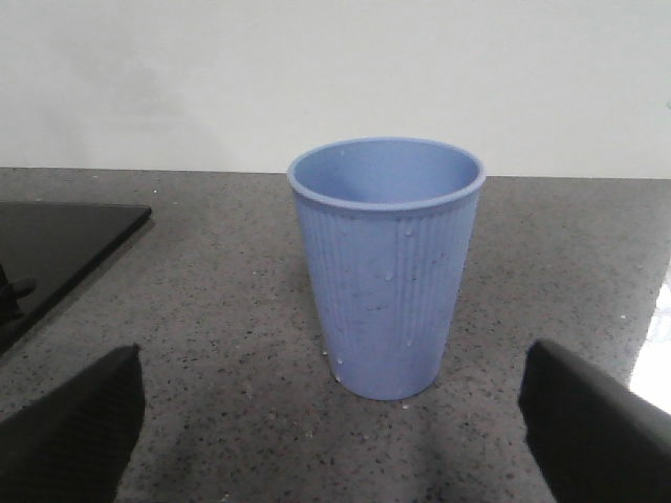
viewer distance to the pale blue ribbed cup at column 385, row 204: 18.0 cm
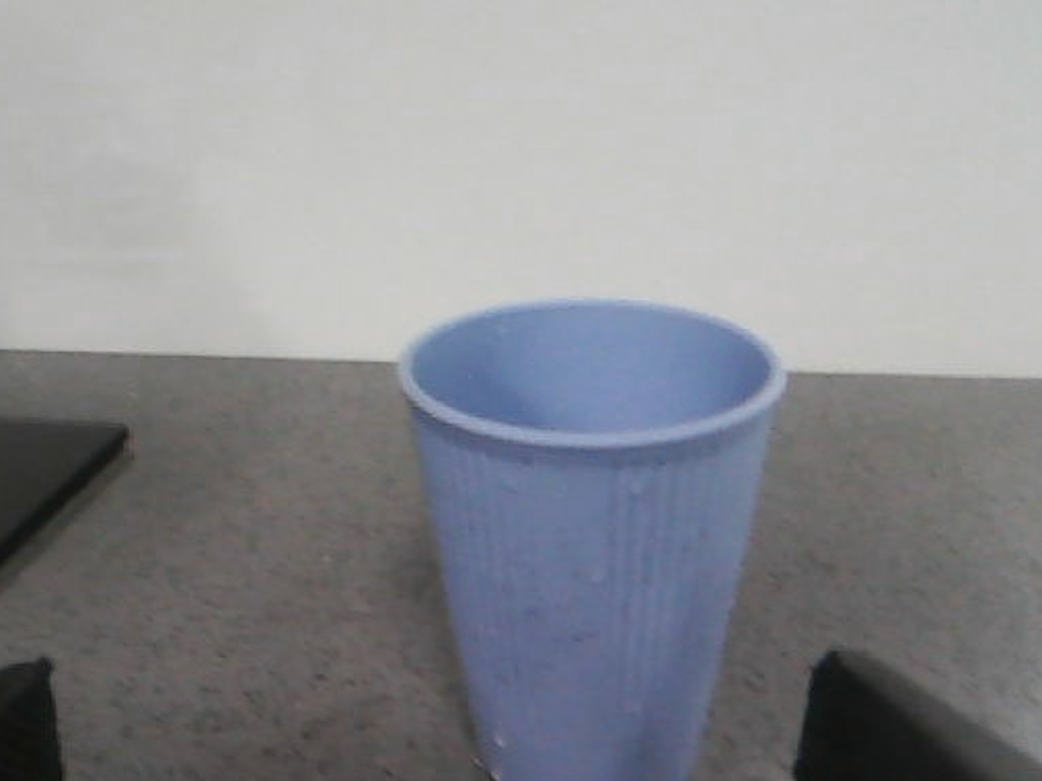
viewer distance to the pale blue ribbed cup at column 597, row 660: 21.1 cm
